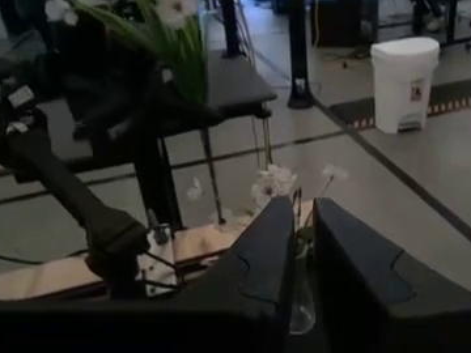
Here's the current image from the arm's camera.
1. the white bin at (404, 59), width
36.6 cm
